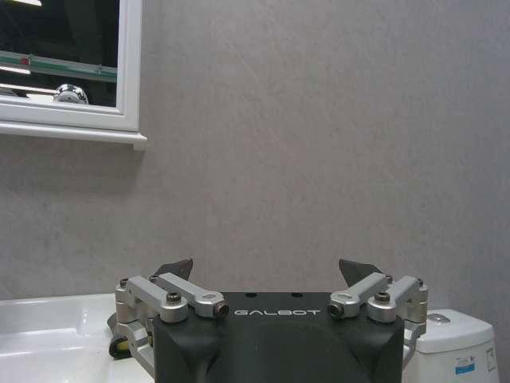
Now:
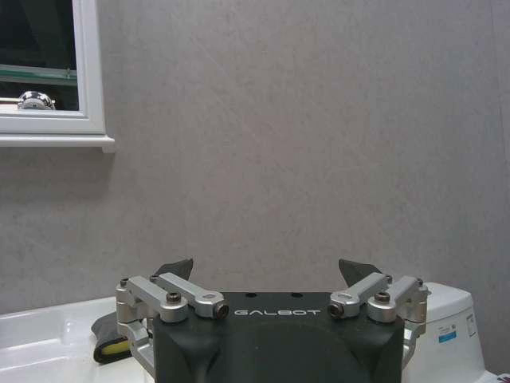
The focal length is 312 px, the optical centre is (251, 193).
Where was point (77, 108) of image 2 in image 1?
[114, 105]
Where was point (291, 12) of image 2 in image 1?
[328, 25]
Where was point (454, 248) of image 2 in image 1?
[476, 276]
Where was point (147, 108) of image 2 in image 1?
[179, 109]
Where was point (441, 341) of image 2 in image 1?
[458, 372]
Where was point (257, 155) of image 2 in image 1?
[283, 165]
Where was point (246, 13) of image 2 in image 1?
[284, 24]
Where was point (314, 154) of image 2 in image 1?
[339, 168]
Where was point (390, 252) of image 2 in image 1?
[409, 274]
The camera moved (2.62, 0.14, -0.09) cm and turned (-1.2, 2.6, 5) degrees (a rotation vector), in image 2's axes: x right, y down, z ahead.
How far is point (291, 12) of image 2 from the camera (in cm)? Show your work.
Match in image 1: (328, 25)
Lens distortion: small
Without the rotation = (328, 25) rotated by (1.2, -2.6, -5) degrees = (299, 13)
Disparity in x = 299 − 291 = 8 px, too small to triangulate
Estimated depth ≈ 98.0 cm
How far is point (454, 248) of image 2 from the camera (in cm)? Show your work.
Match in image 1: (476, 276)
Lens distortion: small
Without the rotation = (476, 276) rotated by (1.2, -2.6, -5) degrees = (460, 248)
Disparity in x = 460 − 454 = 6 px, too small to triangulate
Estimated depth ≈ 123.3 cm
